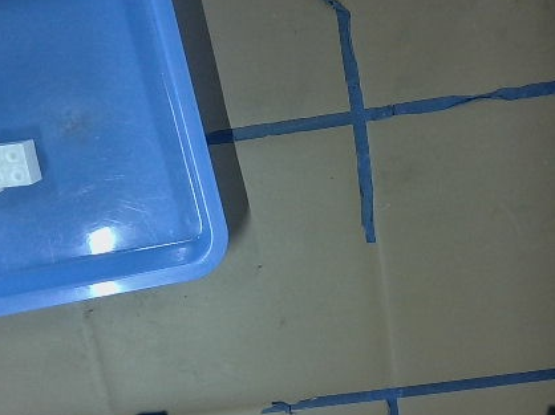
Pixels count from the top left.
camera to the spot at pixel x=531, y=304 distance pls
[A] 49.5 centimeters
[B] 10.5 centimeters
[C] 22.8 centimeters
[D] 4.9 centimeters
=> A
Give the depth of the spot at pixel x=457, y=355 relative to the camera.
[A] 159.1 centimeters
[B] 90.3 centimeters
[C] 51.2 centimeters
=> C
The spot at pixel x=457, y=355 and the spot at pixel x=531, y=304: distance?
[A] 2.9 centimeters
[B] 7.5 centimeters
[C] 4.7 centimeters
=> B
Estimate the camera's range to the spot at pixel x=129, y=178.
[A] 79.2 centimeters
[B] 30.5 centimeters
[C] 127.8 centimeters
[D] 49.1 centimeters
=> D
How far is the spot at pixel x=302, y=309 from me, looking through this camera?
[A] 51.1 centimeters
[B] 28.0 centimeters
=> A
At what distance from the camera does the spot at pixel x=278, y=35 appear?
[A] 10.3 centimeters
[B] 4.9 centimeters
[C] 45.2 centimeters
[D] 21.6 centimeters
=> C
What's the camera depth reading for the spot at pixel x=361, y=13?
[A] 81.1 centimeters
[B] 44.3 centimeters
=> B
